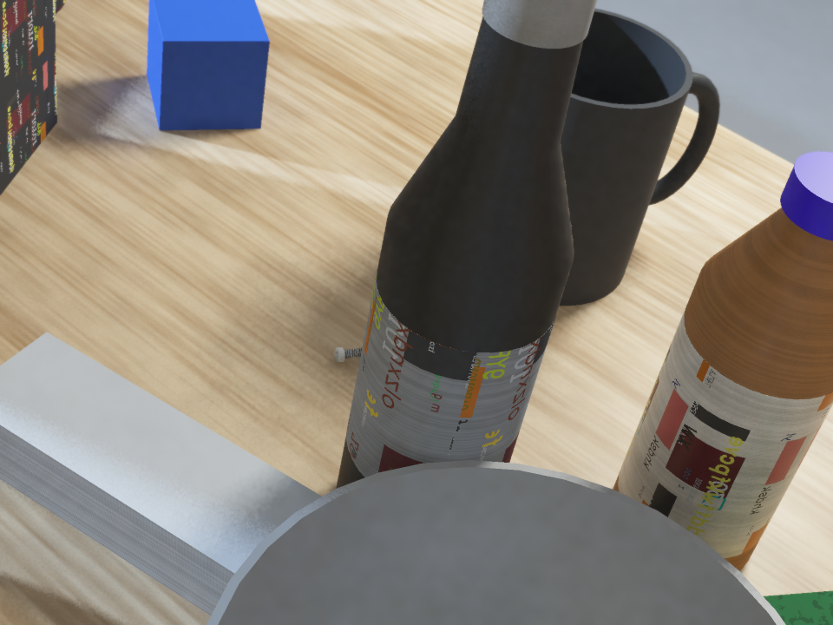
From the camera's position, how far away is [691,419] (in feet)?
1.487

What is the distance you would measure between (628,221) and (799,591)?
0.585 ft

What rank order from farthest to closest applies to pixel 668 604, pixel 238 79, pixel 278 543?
pixel 238 79 > pixel 668 604 > pixel 278 543

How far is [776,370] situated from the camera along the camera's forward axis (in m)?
0.424

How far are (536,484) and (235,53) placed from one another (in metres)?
0.302

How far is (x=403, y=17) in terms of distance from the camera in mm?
785

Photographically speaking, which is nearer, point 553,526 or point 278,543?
point 278,543

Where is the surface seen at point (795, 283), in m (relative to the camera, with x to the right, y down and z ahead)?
(0.120, -0.009, 0.414)

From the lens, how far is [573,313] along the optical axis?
605 millimetres

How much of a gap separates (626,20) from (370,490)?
0.279 metres

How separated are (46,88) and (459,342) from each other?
1.030ft

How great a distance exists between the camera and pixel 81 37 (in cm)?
71.0

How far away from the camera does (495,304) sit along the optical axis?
1.278 ft

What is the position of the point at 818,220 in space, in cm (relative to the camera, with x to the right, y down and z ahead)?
(12.4, -2.8, 40.3)

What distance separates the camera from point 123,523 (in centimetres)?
45.0

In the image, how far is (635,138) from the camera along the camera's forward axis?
1.799 feet

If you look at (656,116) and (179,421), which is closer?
(179,421)

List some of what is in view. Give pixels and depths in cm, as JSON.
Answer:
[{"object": "block", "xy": [206, 63], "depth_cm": 63.9}]
